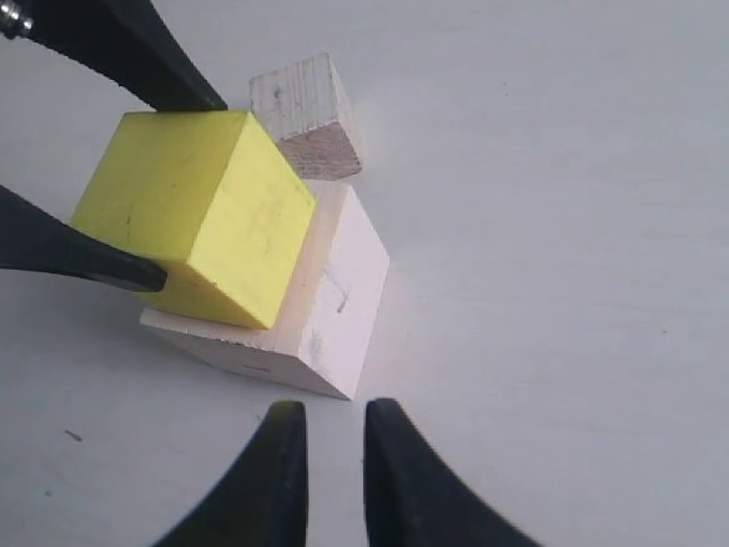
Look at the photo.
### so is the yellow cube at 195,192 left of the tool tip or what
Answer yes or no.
Yes.

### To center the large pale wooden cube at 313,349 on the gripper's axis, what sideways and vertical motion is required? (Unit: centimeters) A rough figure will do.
1 centimeter to the left / 5 centimeters down.

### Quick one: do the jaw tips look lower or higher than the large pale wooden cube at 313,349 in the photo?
The jaw tips are lower in the photo.

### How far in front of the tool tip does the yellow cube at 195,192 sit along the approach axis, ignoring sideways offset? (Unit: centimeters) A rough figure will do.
Approx. 10 centimeters.

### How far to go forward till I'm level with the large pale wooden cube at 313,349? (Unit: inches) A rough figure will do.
Approx. 5 inches.

